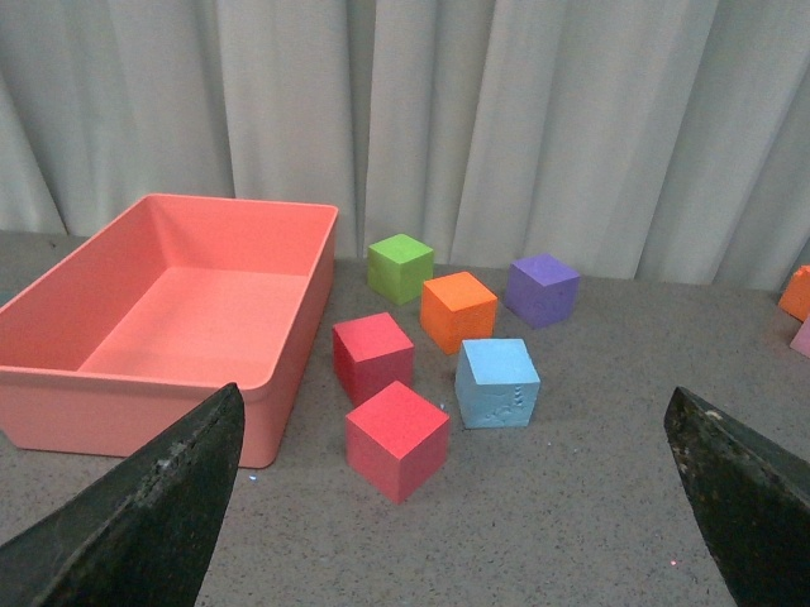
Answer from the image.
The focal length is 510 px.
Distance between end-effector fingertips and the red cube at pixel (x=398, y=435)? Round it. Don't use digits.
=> Twenty-eight centimetres
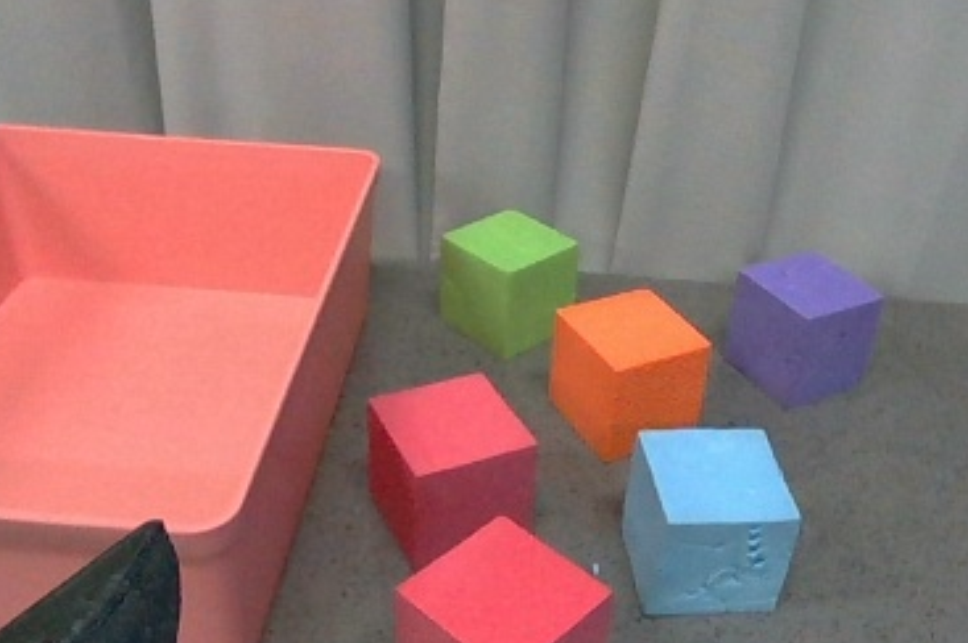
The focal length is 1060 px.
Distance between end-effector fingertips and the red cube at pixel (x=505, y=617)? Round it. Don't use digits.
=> Twenty-nine centimetres
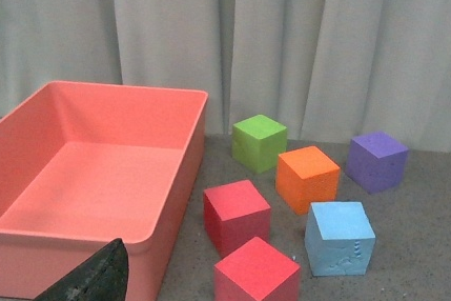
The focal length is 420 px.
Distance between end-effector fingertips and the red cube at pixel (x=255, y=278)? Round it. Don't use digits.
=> Twenty-nine centimetres
